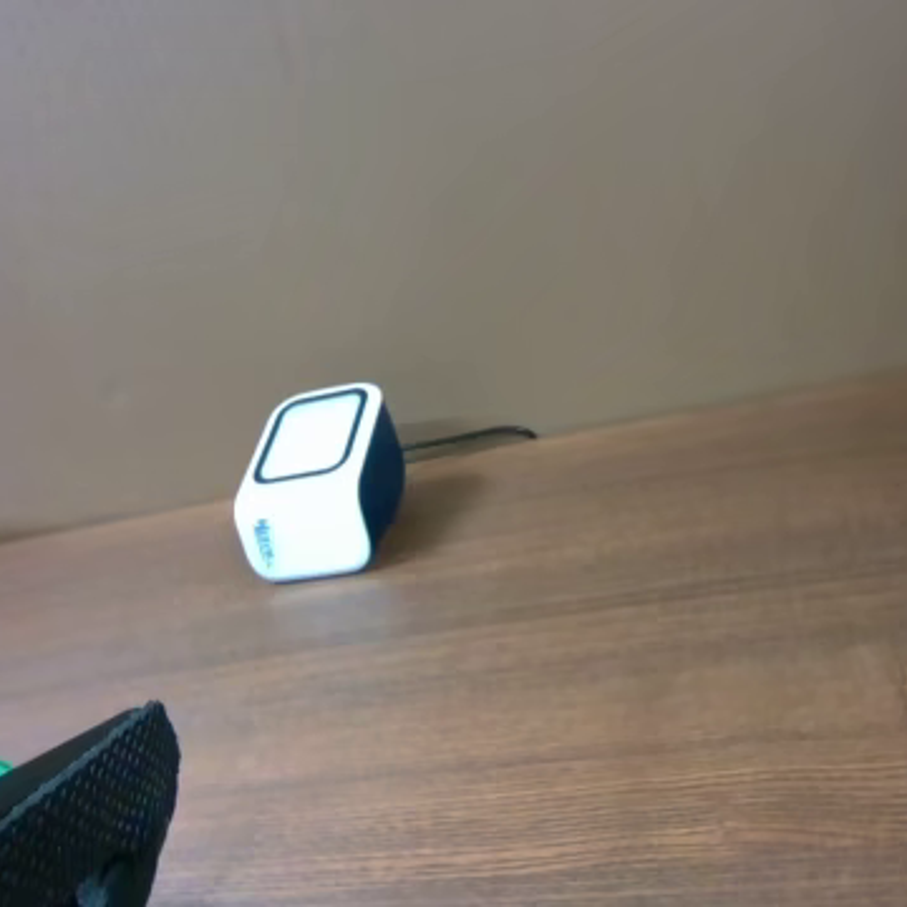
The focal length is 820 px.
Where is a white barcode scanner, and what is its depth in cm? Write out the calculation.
Pixel: (321, 487)
Endpoints: (238, 497), (405, 469)
Size in pixels = √((405 − 238)² + (497 − 469)²) = 169 px
True size ≈ 11.5 cm
Depth = focal length × true size / size in pixels = 820 × 11.5 / 169 = 55.8 cm
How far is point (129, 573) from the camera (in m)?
0.61
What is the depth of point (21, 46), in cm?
54.4
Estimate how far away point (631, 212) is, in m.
0.56
